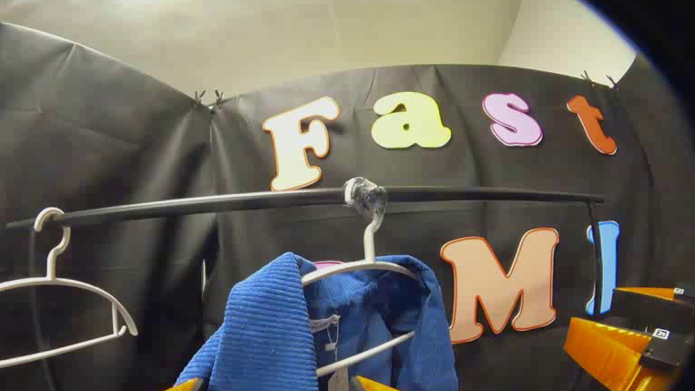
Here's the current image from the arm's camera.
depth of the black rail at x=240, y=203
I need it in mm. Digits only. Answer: 268
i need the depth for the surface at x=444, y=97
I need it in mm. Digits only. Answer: 931
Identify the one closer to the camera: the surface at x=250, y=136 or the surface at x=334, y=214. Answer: surface at x=334, y=214
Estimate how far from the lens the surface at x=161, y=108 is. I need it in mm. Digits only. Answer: 878
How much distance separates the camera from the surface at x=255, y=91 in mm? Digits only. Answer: 1226
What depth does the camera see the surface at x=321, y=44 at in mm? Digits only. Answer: 1267
